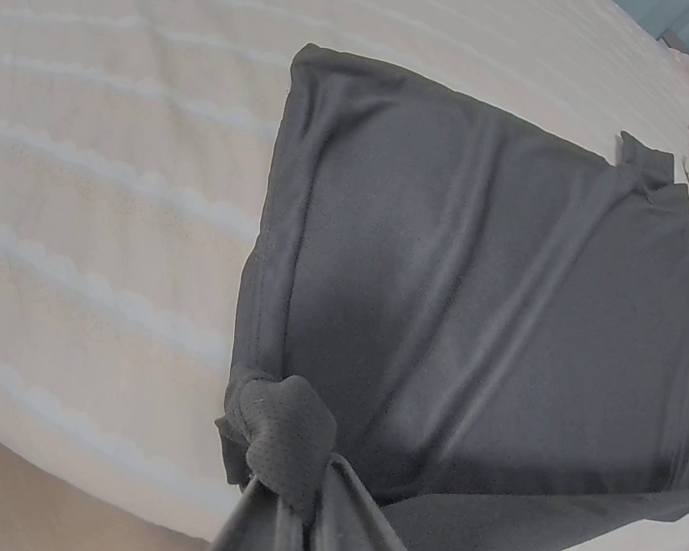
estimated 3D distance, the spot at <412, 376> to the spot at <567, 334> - 0.145 m
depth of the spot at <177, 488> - 0.145 m
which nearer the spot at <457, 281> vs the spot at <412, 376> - The spot at <412, 376>
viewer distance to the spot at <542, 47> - 0.384 m
